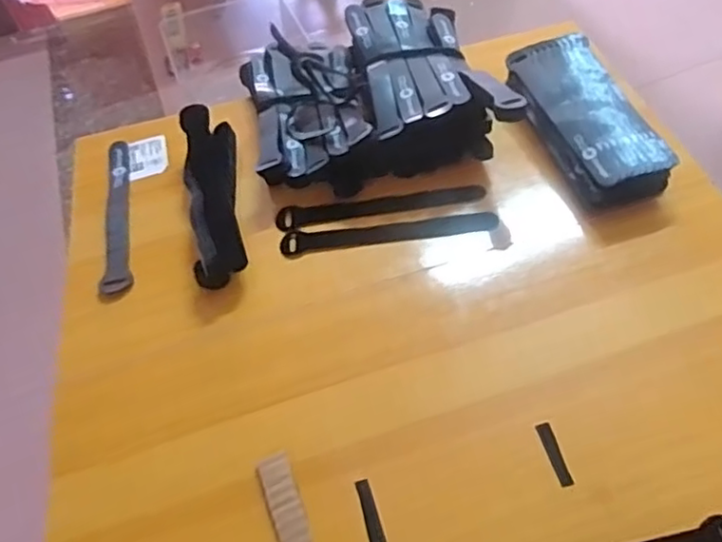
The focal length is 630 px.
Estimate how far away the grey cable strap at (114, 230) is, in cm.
61.3
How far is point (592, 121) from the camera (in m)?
0.599
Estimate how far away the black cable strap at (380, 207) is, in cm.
59.8
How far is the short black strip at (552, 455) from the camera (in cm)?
44.8
